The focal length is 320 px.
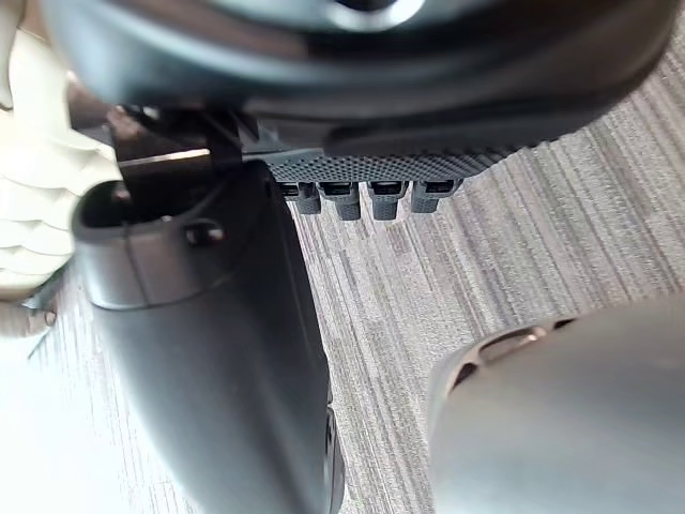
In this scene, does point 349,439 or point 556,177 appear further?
point 349,439

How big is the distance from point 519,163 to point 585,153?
0.094 metres

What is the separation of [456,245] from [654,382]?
0.505 m

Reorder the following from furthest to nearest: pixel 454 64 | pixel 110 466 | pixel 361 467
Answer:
pixel 110 466 → pixel 361 467 → pixel 454 64

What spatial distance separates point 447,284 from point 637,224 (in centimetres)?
29.1

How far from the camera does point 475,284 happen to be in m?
0.577

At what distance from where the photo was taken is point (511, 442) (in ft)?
0.412

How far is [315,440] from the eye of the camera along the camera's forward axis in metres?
0.065

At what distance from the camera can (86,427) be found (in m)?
1.176

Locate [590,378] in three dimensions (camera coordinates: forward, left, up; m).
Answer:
(0.126, -0.095, -0.046)

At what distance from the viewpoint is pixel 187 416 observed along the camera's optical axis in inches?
1.93

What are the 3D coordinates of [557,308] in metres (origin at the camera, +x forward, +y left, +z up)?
(0.509, -0.328, -0.075)

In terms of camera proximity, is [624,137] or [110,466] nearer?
[624,137]

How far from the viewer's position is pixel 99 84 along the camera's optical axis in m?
0.040

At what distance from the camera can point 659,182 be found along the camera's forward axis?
0.463 meters

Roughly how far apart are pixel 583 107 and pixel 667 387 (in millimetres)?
113

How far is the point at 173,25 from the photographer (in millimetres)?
35

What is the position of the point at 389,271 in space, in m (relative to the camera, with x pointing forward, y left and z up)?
(0.674, -0.082, -0.021)

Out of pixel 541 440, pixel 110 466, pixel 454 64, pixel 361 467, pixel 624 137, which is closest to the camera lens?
pixel 454 64

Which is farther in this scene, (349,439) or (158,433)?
(349,439)

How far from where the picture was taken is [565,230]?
51.4cm

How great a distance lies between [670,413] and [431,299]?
0.529m

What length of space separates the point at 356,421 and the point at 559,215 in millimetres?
550
